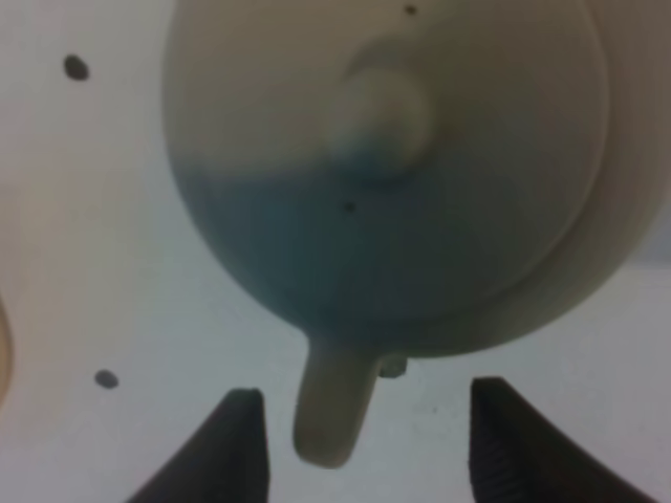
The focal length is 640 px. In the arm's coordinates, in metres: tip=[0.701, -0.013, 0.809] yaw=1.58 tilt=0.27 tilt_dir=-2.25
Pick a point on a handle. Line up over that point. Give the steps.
Handle: at (341, 371)
Where the gripper would land: (383, 318)
Gap right in the picture ≈ -0.011 m
Gap up in the picture ≈ -0.016 m
Picture right, in the arm's axes = (cos(yaw), sin(yaw)) = (cos(1.58), sin(1.58)) = (-0.009, 1.000)
Picture up, in the arm's axes = (-sin(yaw), cos(yaw)) = (-1.000, -0.009)
Move = gap right · picture right + gap up · picture up = -0.011 · (-0.009, 1.000) + (-0.016) · (-1.000, -0.009) = (0.016, -0.011) m
Goal = tip + move = (0.701, -0.013) + (0.016, -0.011) = (0.717, -0.024) m
Length of the move = √(0.016² + (-0.011)²) = 0.019 m
Lined up before the move (within 0.02 m)? 0.019 < 0.02, so yes
